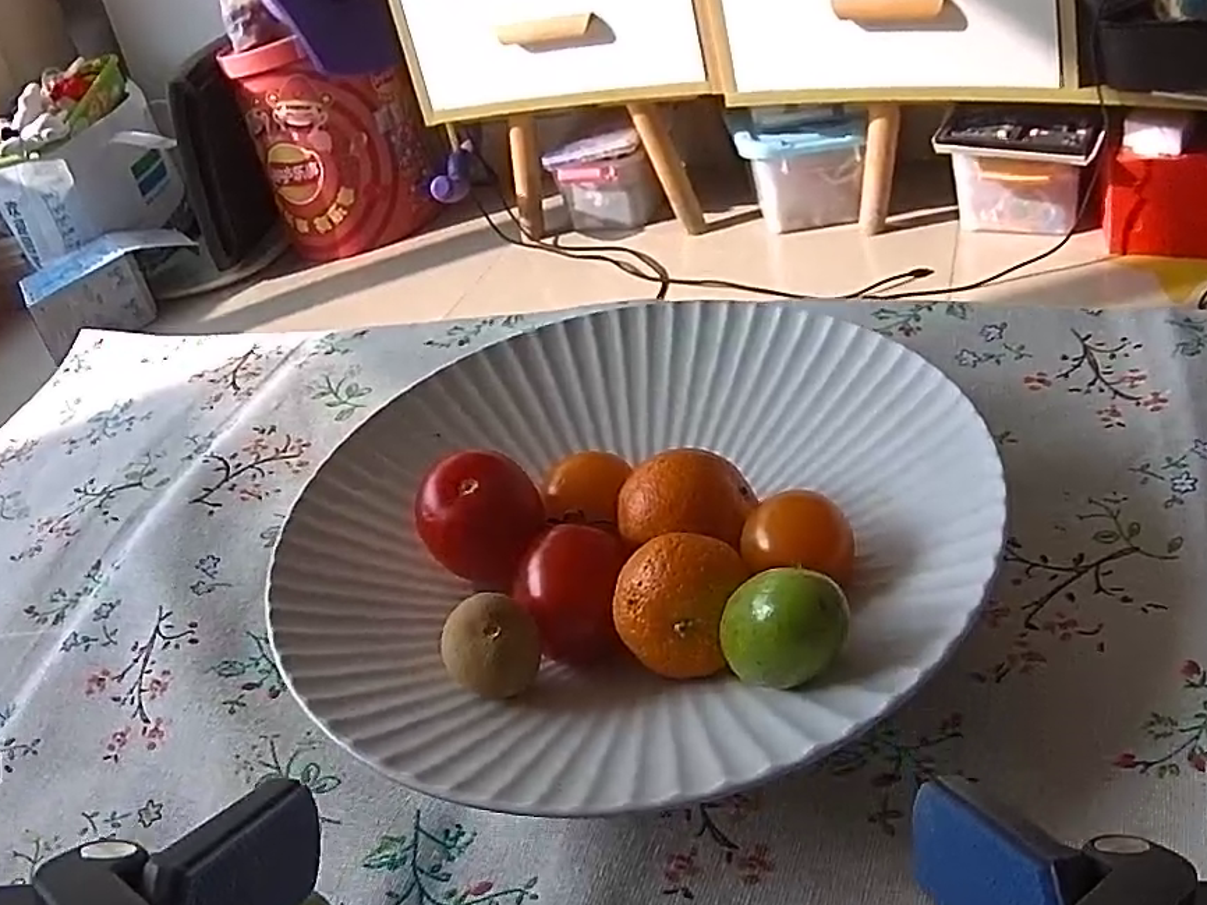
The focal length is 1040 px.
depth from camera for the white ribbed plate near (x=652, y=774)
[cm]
It's roughly 21.8 centimetres from the lens.

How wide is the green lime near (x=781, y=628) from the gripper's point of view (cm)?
2.9 centimetres or so.

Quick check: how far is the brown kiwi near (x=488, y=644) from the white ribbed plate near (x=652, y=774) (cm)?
Roughly 5.8 centimetres in a straight line.

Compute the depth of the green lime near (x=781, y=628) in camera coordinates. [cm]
22.4 centimetres or so.

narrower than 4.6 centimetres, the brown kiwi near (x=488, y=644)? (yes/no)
Yes

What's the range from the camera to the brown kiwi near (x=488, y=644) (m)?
Approximately 0.253 metres.

